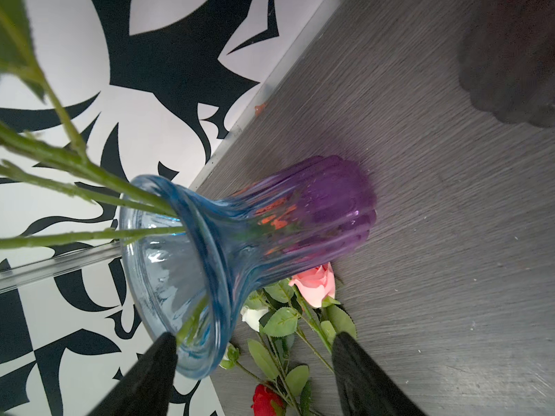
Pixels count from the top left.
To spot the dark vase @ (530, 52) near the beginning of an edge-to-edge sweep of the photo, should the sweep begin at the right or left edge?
right

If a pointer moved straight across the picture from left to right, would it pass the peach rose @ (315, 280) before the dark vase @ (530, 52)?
yes

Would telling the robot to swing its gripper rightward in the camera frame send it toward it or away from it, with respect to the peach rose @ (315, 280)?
toward it

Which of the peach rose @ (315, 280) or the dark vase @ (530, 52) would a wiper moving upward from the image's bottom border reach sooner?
the peach rose

